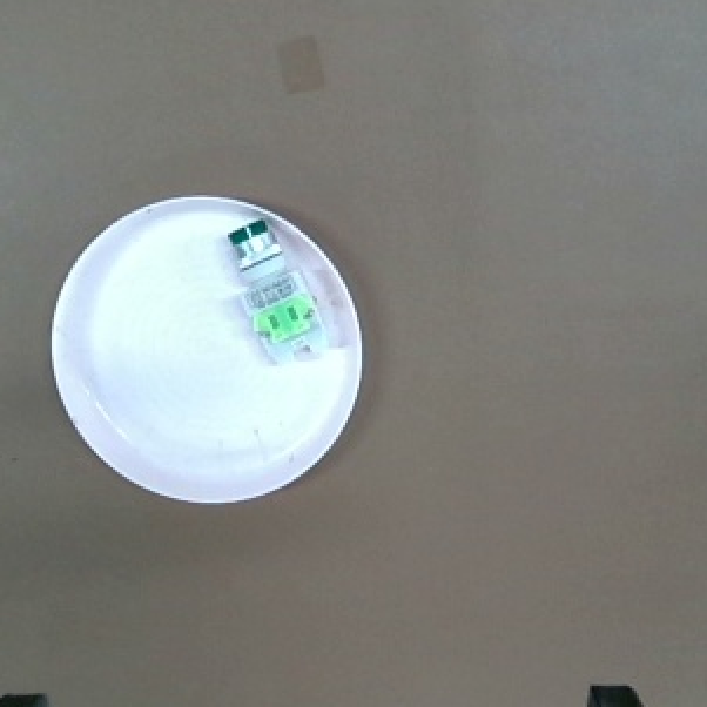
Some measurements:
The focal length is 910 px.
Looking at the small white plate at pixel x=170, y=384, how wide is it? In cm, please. 18.4 centimeters
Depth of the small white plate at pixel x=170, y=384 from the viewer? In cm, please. 56.0 centimeters
